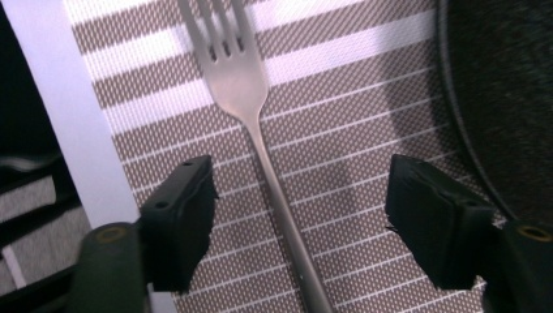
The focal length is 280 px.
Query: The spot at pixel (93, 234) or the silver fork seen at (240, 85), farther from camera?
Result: For the spot at pixel (93, 234) versus the silver fork seen at (240, 85), the deeper object is the silver fork seen at (240, 85).
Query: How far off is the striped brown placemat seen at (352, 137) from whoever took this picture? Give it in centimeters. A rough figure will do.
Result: The striped brown placemat seen at (352, 137) is at a depth of 12 cm.
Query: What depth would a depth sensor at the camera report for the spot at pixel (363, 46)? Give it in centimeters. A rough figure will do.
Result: Measured from the camera, the spot at pixel (363, 46) is 12 cm away.
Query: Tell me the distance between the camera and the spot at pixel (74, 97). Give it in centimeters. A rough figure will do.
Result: The z-distance from the camera to the spot at pixel (74, 97) is 11 cm.
